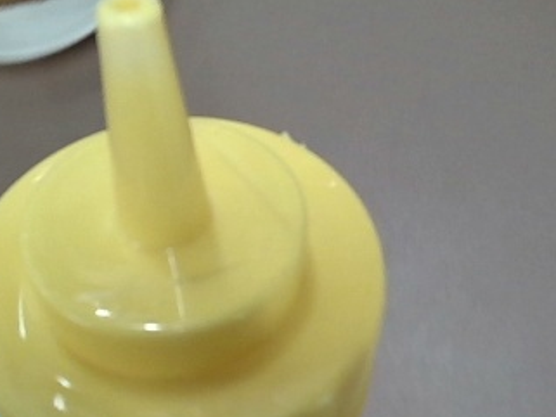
Input: What's the depth to the point at (387,269)?
Output: About 393 millimeters.
Input: How far back from the lens is the point at (399,260)?
Output: About 393 millimeters.
Input: Not the pixel distance, the real one: how far is the point at (399,260) from the point at (544,130)?
Output: About 113 millimeters.
